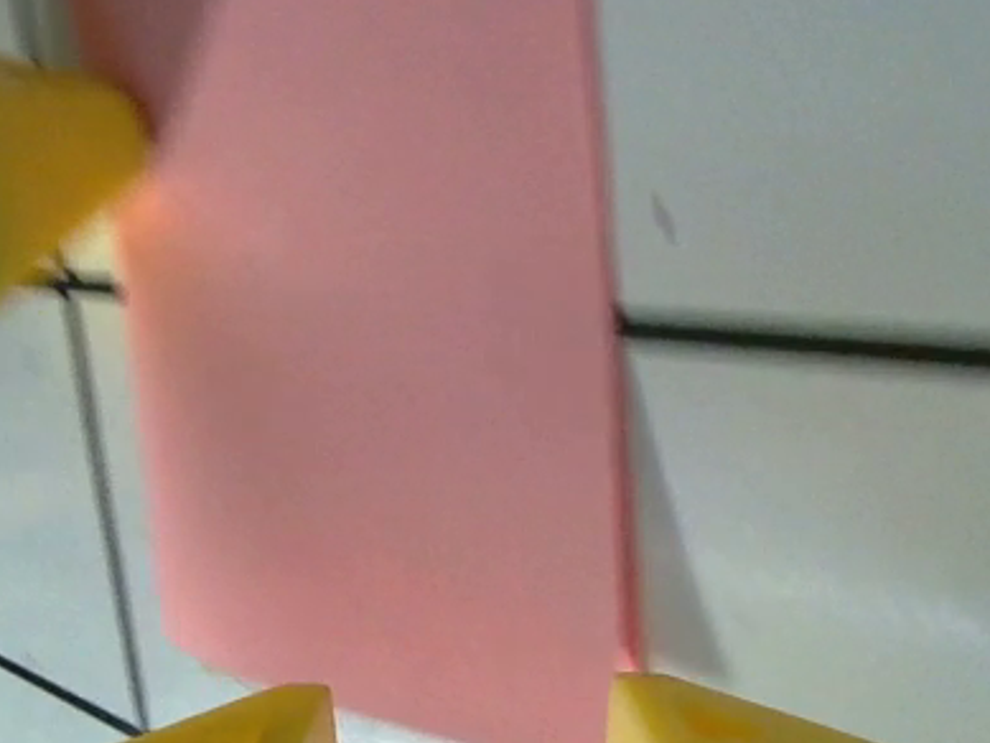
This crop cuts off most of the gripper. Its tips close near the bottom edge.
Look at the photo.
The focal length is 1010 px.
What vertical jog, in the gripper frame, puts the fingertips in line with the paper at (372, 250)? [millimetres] 23 mm up.
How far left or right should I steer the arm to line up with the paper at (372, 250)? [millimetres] 12 mm to the left.
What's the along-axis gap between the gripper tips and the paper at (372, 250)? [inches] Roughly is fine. 3 in forward.
